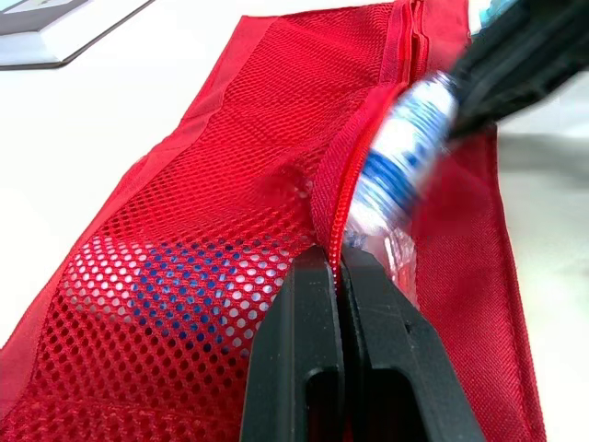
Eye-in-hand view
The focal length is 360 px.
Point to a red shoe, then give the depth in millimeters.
no red shoe in this image
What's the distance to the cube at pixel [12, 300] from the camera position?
can't see any cube
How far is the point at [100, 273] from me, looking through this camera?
120 mm
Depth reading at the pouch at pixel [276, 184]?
130 mm
